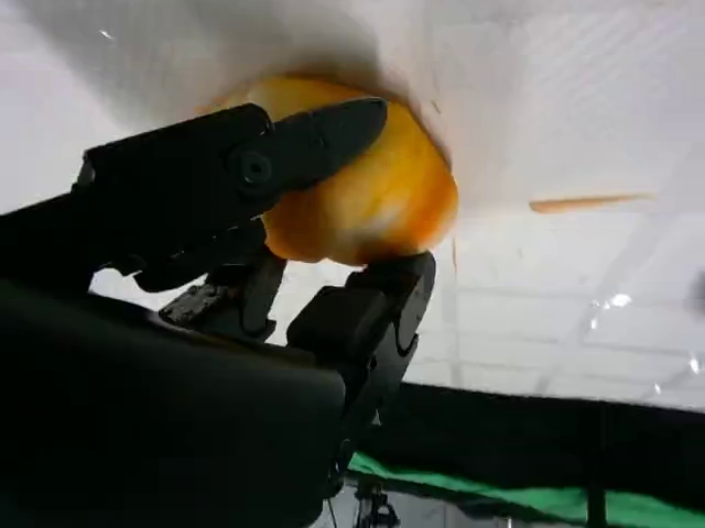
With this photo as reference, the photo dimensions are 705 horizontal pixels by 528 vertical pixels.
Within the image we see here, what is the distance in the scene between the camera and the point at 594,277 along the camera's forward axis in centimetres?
21.6

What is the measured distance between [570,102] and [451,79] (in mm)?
35

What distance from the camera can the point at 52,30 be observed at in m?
0.135

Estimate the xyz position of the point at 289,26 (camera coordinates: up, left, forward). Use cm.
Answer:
(6.7, 1.8, 11.9)

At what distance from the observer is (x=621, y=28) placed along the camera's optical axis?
0.338ft

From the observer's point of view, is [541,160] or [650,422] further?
[650,422]

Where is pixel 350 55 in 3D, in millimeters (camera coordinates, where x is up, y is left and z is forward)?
(61, 1, 123)

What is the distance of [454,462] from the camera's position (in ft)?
2.125

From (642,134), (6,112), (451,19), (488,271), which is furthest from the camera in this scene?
(488,271)

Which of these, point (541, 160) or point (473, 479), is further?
point (473, 479)

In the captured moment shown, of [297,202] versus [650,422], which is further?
[650,422]

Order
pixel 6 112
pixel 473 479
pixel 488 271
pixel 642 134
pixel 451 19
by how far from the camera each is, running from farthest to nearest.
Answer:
1. pixel 473 479
2. pixel 488 271
3. pixel 6 112
4. pixel 642 134
5. pixel 451 19

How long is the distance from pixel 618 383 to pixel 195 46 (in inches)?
15.78

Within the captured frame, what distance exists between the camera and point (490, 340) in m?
0.325

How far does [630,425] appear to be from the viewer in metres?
0.663

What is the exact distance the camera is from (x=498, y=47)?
113 mm

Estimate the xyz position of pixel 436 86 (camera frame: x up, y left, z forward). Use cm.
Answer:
(5.4, -2.5, 12.8)

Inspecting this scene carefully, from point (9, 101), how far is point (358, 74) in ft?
0.481

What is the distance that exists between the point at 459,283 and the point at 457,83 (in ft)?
0.461

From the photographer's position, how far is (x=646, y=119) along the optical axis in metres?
0.125

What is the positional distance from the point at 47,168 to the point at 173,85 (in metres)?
0.113

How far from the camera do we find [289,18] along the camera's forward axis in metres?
0.116

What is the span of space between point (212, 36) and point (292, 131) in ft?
0.210
